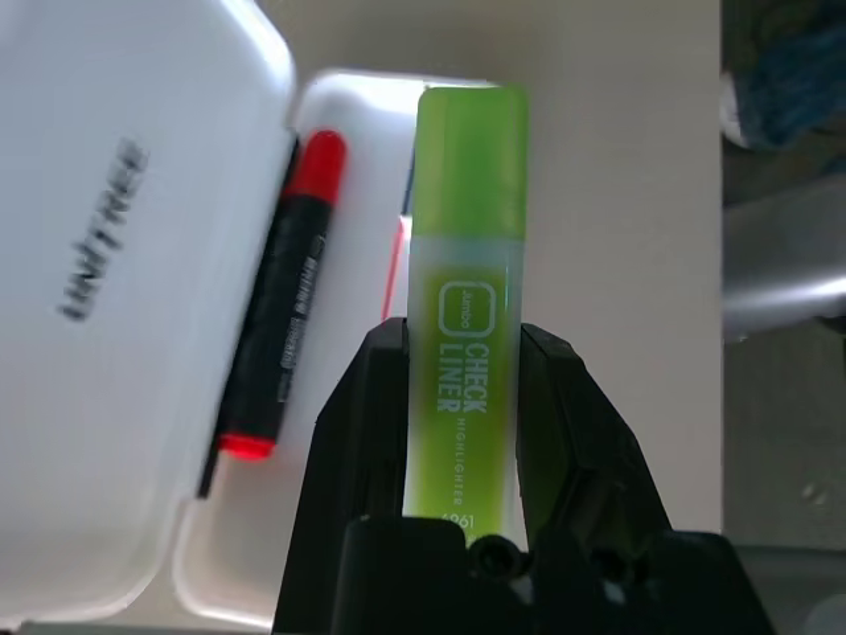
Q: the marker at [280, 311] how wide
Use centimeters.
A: About 2.0 centimeters across.
